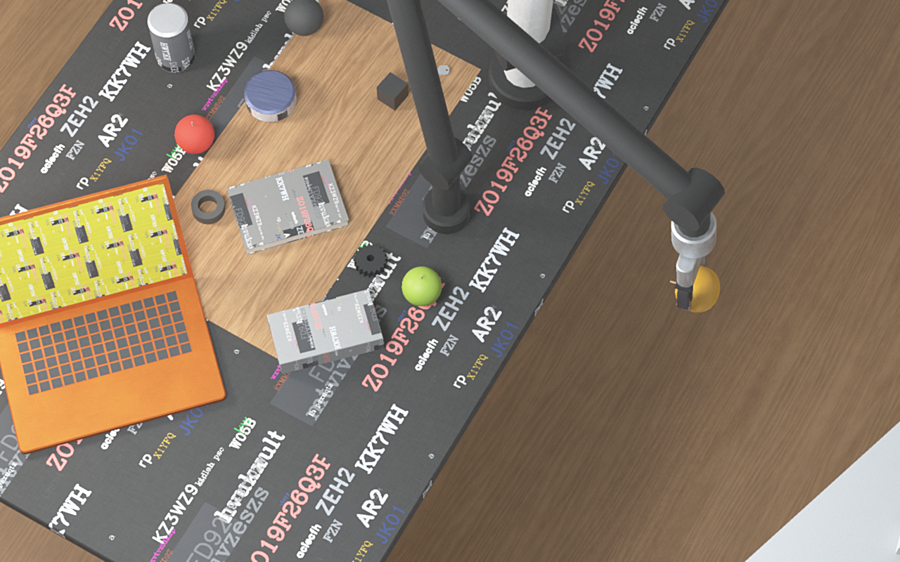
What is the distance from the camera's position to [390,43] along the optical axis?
383.7 cm

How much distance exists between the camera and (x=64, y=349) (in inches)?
141.06

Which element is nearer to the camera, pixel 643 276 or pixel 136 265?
pixel 136 265

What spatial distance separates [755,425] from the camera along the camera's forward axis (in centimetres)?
436.8

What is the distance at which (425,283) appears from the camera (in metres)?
3.58

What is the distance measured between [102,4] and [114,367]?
4.703ft

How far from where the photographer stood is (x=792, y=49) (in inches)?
186.25

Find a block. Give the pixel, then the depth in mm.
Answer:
[392,91], 3750 mm

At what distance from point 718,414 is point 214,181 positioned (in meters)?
1.19

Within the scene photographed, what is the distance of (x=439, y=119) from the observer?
340.6cm

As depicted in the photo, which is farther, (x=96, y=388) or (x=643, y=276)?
(x=643, y=276)

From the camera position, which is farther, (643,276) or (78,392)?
(643,276)

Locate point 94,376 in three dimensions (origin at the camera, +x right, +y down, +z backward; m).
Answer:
(-0.560, 0.150, -3.563)

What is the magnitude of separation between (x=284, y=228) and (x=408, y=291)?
9.44 inches

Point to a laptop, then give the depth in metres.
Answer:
(100, 317), 3.607 metres

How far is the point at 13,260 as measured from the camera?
11.576ft

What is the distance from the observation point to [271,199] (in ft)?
12.10

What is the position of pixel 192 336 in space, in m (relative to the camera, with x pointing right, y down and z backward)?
(-0.409, 0.089, -3.592)

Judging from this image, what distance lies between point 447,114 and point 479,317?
0.37 meters
